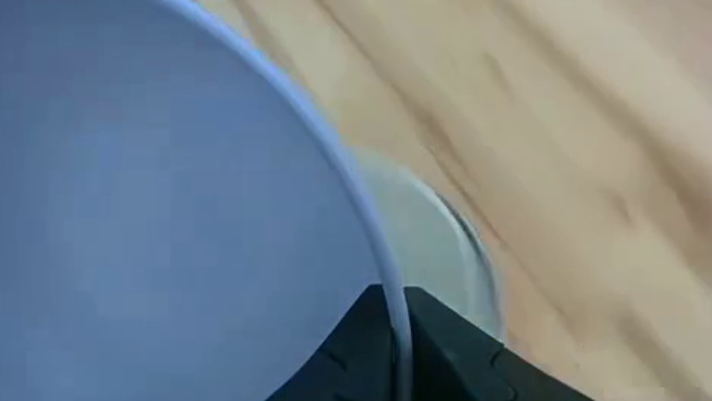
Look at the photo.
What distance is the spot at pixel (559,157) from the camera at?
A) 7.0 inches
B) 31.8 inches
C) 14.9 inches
C) 14.9 inches
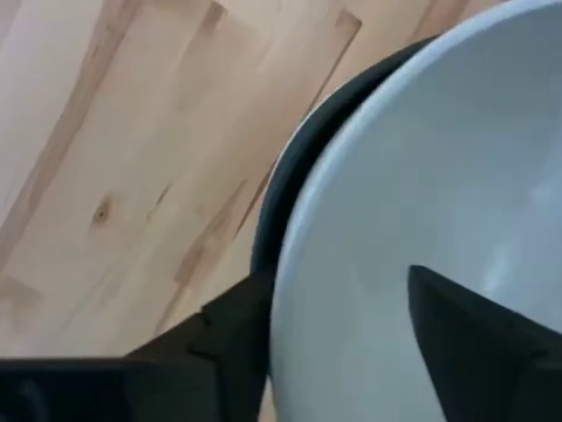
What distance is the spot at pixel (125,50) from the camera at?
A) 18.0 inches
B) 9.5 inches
B) 9.5 inches
